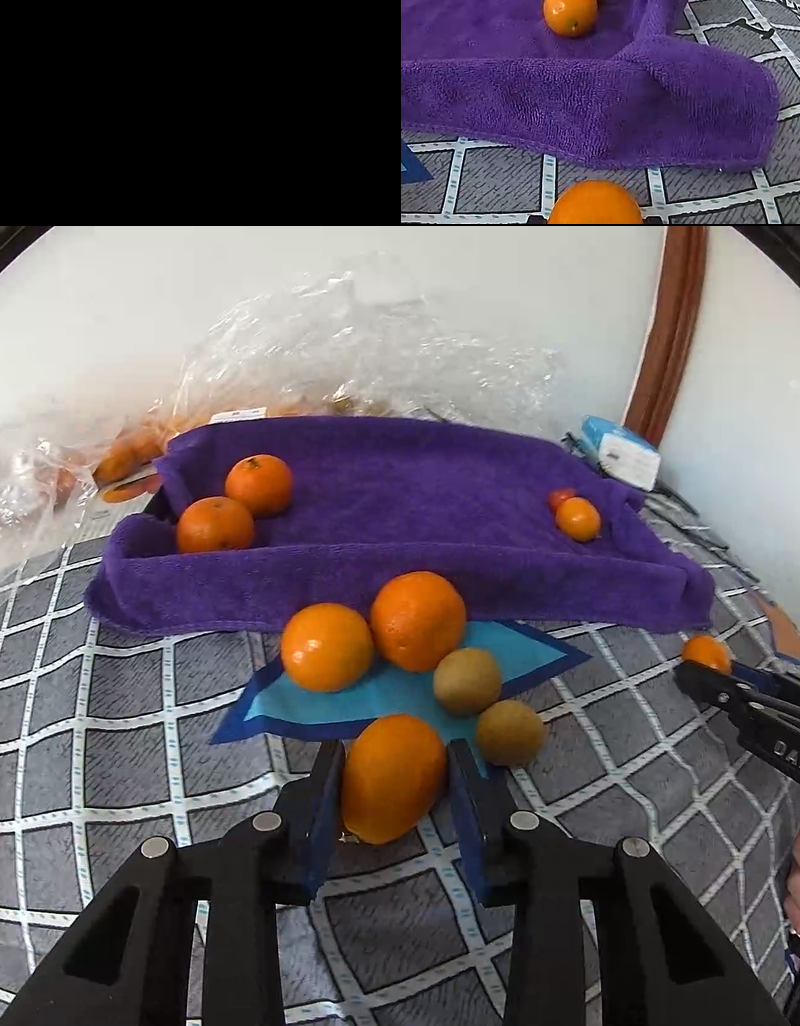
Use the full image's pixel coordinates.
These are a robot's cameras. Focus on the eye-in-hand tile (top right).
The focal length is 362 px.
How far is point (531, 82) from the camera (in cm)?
13.8
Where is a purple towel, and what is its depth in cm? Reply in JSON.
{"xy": [494, 65], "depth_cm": 14.0}
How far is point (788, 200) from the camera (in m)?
0.12
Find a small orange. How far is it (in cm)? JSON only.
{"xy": [570, 9], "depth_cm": 18.8}
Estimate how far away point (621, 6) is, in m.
0.22
